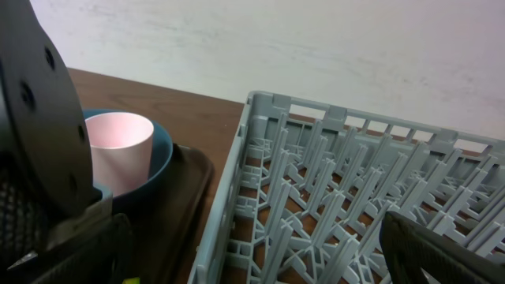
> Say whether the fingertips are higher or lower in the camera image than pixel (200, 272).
The fingertips are higher in the camera image.
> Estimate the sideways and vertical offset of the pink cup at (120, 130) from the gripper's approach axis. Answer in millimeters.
It's 156mm left and 43mm down in the gripper's frame.
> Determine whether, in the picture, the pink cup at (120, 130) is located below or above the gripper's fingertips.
The pink cup at (120, 130) appears above the gripper's fingertips in the picture.
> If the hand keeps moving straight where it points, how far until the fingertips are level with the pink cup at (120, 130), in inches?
About 8.2in.
